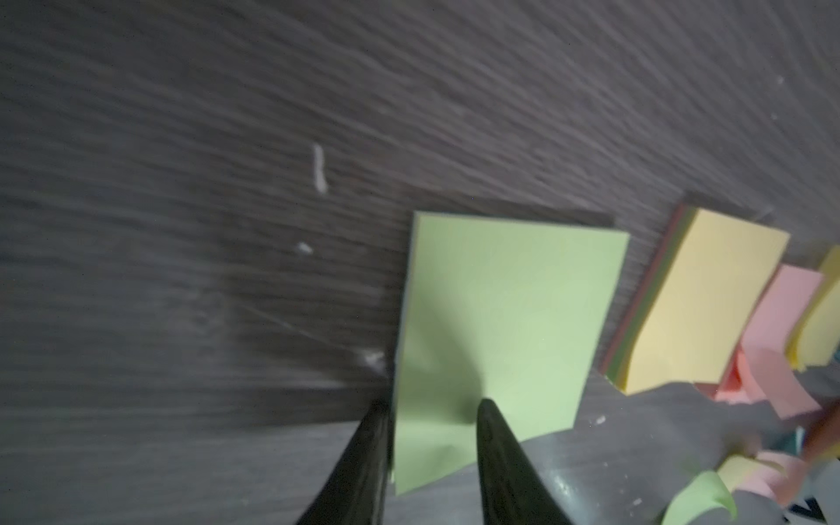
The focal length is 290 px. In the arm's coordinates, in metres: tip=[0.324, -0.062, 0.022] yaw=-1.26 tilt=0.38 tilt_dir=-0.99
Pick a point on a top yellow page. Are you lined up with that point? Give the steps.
Top yellow page: pixel (724, 265)
Where the gripper would land: (427, 418)
Gap right in the image ≈ 0.128 m
Gap up in the image ≈ 0.032 m
Image right, in the arm's axes = (cos(yaw), sin(yaw)) = (cos(-1.26), sin(-1.26)) = (0.306, -0.952)
Image up, in the arm's axes = (-sin(yaw), cos(yaw)) = (0.952, 0.306)
Move = gap right * image right + gap up * image up = 0.128 * (0.306, -0.952) + 0.032 * (0.952, 0.306) = (0.070, -0.112) m
Goal = tip + move = (0.324, -0.062) + (0.070, -0.112) = (0.394, -0.174) m
Distance to move = sqrt(0.070^2 + (-0.112)^2) = 0.132 m
Lined up (within 0.02 m)? 0.132 >= 0.02, so no
